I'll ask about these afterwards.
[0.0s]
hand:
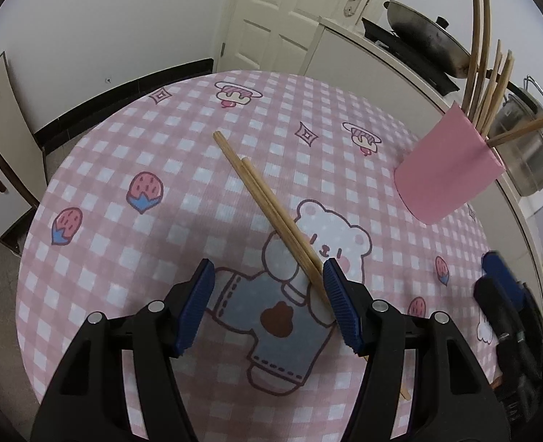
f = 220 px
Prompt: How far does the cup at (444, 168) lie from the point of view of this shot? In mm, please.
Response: 150

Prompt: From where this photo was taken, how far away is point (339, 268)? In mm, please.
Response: 105

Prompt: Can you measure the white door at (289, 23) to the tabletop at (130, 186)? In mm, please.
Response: 1196

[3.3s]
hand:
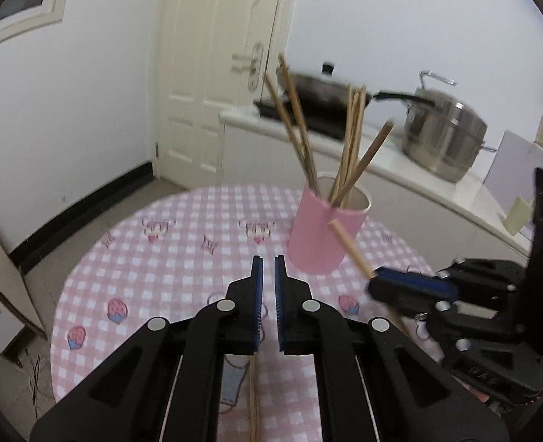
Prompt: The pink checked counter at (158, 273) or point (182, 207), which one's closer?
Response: pink checked counter at (158, 273)

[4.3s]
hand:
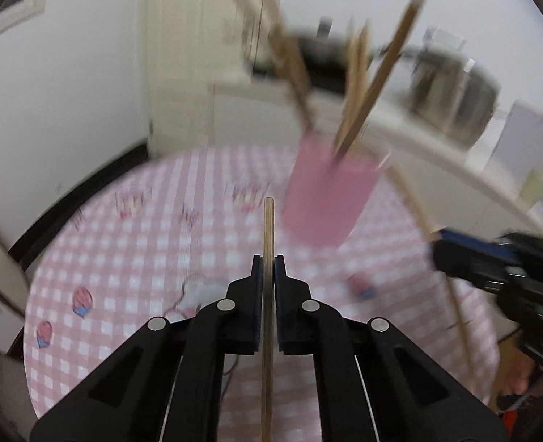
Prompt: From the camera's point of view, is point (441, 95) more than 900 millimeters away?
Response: no

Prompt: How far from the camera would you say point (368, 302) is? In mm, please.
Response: 193

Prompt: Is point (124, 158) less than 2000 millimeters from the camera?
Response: yes

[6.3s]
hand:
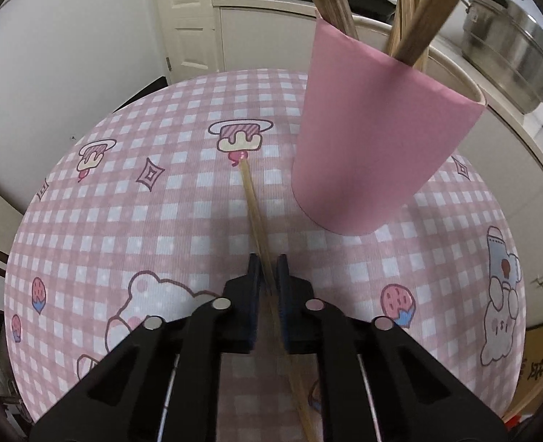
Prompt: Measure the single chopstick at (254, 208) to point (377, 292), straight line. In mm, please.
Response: 94

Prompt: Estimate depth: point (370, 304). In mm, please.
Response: 119

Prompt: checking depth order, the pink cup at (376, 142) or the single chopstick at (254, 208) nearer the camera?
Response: pink cup

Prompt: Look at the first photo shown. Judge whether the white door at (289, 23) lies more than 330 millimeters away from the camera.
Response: yes

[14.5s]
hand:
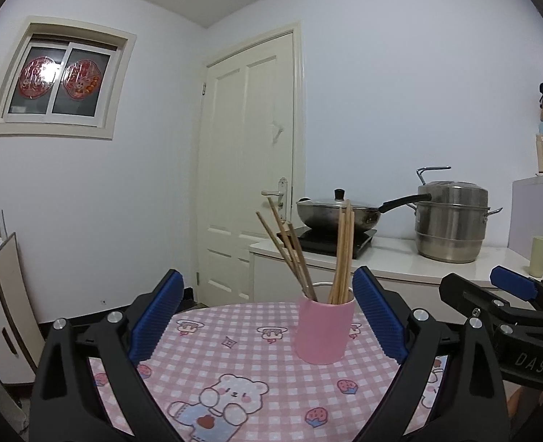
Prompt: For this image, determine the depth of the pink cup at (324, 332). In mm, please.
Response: 267

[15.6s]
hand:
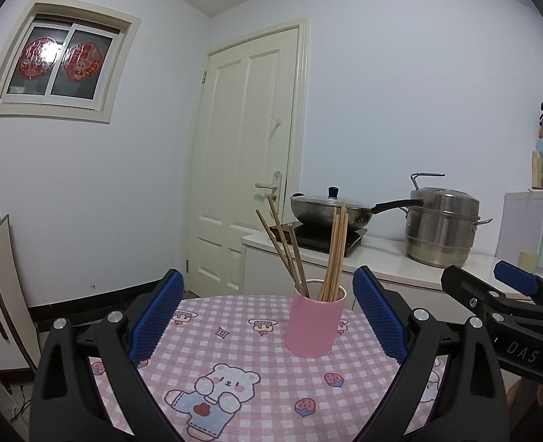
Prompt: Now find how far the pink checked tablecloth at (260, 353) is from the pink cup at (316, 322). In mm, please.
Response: 104

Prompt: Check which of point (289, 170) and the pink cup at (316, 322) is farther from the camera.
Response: point (289, 170)

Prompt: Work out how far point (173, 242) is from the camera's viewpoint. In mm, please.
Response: 1674

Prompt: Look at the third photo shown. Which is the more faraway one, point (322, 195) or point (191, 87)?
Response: point (191, 87)

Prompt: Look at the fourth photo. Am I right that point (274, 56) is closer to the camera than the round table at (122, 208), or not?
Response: no

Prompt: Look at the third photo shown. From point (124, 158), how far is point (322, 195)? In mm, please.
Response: 1645

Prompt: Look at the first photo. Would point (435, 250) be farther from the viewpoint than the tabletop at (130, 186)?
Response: yes

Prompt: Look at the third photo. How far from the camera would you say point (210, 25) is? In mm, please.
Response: 744

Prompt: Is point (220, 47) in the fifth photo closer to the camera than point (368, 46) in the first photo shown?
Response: no

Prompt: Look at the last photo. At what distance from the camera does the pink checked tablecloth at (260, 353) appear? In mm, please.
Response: 306

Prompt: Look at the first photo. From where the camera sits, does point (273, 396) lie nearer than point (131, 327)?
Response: no

